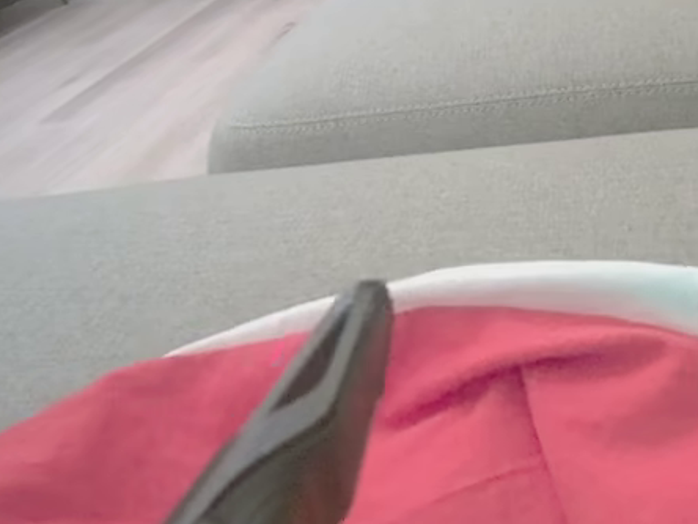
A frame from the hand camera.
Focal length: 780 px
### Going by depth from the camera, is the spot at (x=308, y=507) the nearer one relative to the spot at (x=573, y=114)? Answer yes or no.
Yes

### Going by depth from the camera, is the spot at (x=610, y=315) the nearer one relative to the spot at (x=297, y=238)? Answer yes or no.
Yes

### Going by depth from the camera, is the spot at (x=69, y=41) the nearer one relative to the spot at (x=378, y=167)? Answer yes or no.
No

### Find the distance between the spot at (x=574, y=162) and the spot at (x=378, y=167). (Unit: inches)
~4.8 in

